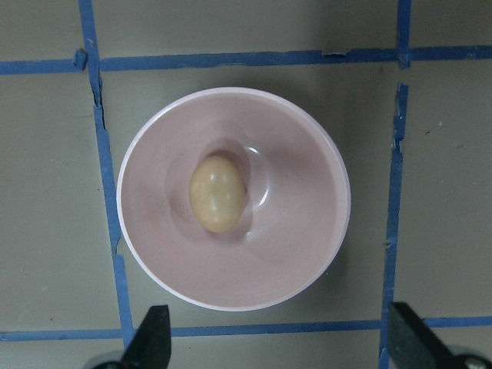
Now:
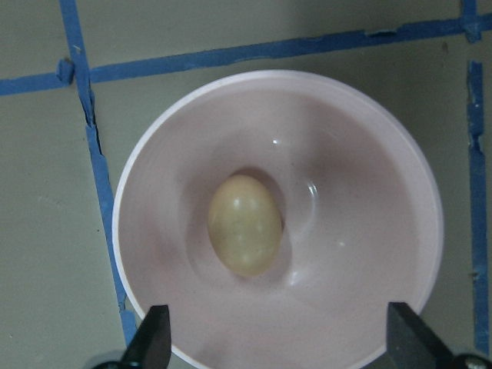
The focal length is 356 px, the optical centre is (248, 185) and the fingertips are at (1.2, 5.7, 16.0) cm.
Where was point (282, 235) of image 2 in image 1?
[245, 204]
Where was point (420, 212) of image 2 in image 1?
[339, 195]
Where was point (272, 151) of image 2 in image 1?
[242, 139]
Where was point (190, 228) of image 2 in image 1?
[173, 193]
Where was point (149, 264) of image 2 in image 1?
[141, 218]
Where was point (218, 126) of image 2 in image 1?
[201, 119]
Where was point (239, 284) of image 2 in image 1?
[209, 238]
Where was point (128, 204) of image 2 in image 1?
[129, 174]
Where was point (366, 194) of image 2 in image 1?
[307, 178]
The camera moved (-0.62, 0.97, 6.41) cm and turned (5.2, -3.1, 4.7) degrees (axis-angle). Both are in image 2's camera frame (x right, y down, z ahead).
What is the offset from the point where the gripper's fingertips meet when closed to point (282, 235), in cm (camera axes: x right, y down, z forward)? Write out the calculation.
In image 1: (245, 204)
Lens distortion: small
Corrected for the turn = (245, 204) rotated by (-5.2, 3.1, -4.7) degrees = (267, 236)
Disparity in x = 267 - 282 = -15 px
Pixels from centre = 267 - 248 = 19 px
Depth = (focal length * move right - pixels from centre * move ahead) / disparity = (356 * (-0.62) - 19 * 6.41) / (-15) = (-220.72 - 121.79) / (-15) = -342.51 / (-15) = 22.8 cm
Right of the camera = (x - centre x) * depth / focal length = (282 - 248) * 22.8 / 356 = 2.2 cm
Down from the camera = (y - centre y) * depth / focal length = (235 - 185) * 22.8 / 356 = 3.2 cm
Offset = (right, down, depth) - fingertips = (2.2, 3.2, 22.8) - (1.2, 5.7, 16.0) = (1.0, -2.5, 6.8) cm
Would closing now pinch that exact spot? no
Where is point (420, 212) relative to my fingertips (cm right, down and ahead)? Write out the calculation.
In image 1: (339, 195)
Lens distortion: small
Corrected for the turn = (339, 195) rotated by (-5.2, 3.1, -4.7) degrees = (362, 219)
Disparity in x = 362 - 420 = -58 px
Pixels from centre = 362 - 248 = 114 px
Depth = (focal length * move right - pixels from centre * move ahead) / disparity = (356 * (-0.62) - 114 * 6.41) / (-58) = (-220.72 - 730.74) / (-58) = -951.46 / (-58) = 16.4 cm
Right of the camera = (x - centre x) * depth / focal length = (420 - 248) * 16.4 / 356 = 7.9 cm
Down from the camera = (y - centre y) * depth / focal length = (212 - 185) * 16.4 / 356 = 1.2 cm
Offset = (right, down, depth) - fingertips = (7.9, 1.2, 16.4) - (1.2, 5.7, 16.0) = (6.7, -4.5, 0.4) cm
Would closing now pinch that exact spot? no
